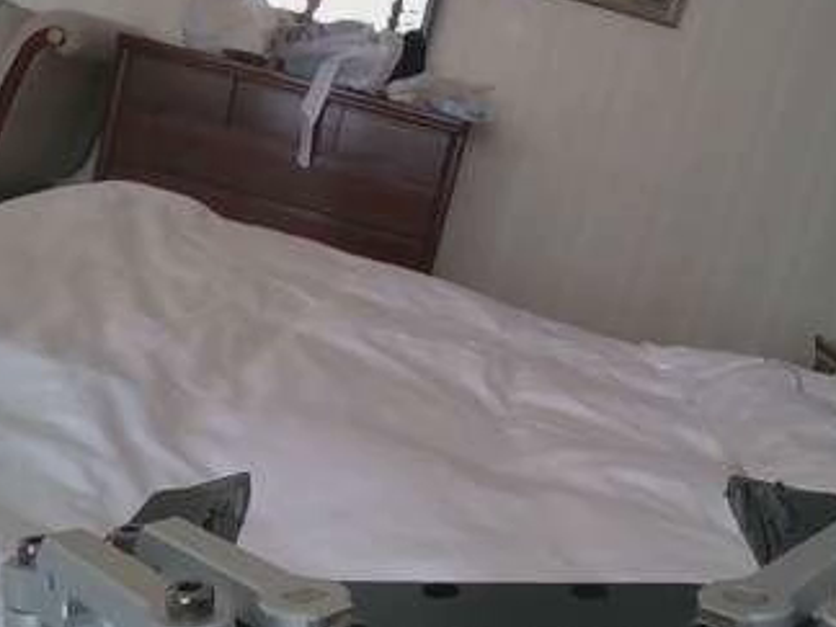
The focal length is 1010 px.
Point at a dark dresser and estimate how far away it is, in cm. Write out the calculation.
Pixel: (205, 125)
Edge pixels: (111, 107), (450, 198)
Span in the image = √((450 − 111)² + (198 − 107)²) = 351 px
Actual span ≈ 114.7 cm
Distance = focal length × actual span ÷ span in the image = 1010 × 114.7 ÷ 351 = 330.0 cm
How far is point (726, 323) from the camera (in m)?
3.742
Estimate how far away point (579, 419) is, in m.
1.190
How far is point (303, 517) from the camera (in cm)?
73.3
